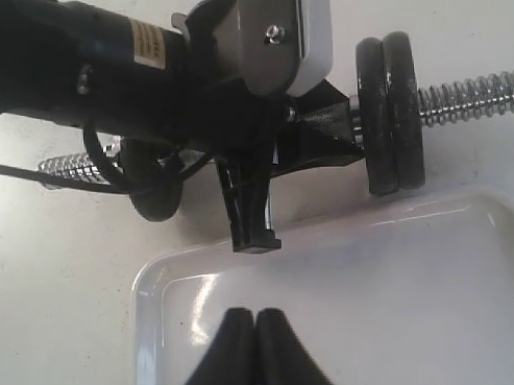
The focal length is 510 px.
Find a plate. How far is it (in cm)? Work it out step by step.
Position in the image: (407, 110)
Edges: (395, 33), (414, 188)
Span in pixels = sqrt((414 - 395)**2 + (188 - 33)**2) = 156 px
Actual span ~ 8.6 cm
Depth = focal length * actual span / span in pixels = 510 * 8.6 / 156 = 28.1 cm
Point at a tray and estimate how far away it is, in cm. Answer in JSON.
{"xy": [433, 334], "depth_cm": 30.3}
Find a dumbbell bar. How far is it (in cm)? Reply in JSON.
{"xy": [491, 92], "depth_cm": 28.8}
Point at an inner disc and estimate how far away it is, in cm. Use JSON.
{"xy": [371, 114], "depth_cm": 27.6}
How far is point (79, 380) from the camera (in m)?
0.389
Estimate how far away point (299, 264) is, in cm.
34.9
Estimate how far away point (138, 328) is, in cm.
38.5
